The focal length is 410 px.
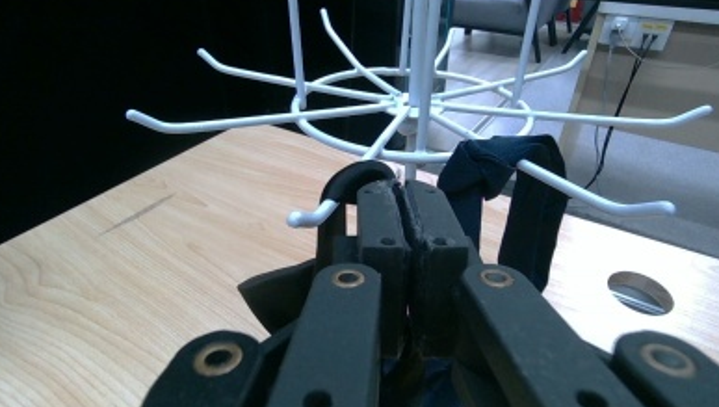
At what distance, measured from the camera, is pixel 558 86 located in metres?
2.394

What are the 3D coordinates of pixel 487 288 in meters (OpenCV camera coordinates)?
(0.022, 0.014, 0.068)

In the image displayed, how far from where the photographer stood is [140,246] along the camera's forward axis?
401 mm

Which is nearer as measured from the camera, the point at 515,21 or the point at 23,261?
the point at 23,261

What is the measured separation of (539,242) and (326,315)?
4.63 inches

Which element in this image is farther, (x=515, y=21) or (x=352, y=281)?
(x=515, y=21)

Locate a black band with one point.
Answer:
(337,190)

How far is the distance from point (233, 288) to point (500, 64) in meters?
2.866

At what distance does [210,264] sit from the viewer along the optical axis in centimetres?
37.9

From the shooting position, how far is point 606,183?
1599 millimetres

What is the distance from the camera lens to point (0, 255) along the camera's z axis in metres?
0.394

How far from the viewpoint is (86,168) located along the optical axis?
3.266 feet

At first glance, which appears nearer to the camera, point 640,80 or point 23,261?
point 23,261

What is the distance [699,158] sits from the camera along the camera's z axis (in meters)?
1.731

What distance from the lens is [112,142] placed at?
102.3 cm

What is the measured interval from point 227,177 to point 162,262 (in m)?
0.150

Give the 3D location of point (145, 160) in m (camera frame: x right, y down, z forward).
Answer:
(-0.595, -0.119, 1.126)

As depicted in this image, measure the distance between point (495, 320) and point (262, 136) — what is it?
56.4cm
